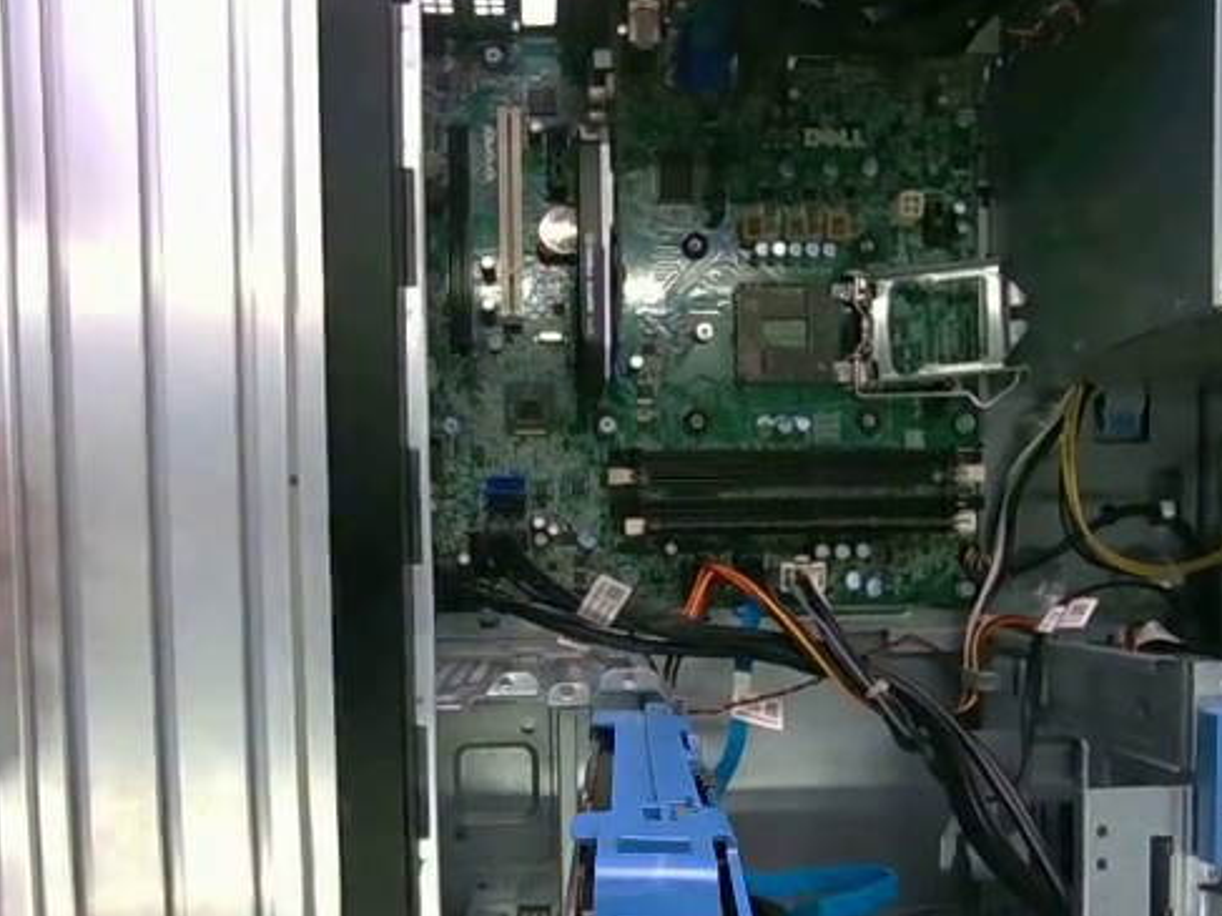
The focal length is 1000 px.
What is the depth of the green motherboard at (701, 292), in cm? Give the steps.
Physical size ~ 20.8 cm
Endpoints: (690, 581), (710, 92)
Apparent size = sqrt((710 - 690)**2 + (581 - 92)**2) = 489 px
Distance = focal length * physical size / apparent size = 1000 * 20.8 / 489 = 42.5 cm
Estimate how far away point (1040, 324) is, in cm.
39.5
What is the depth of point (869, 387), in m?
0.429
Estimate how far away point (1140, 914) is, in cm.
29.7
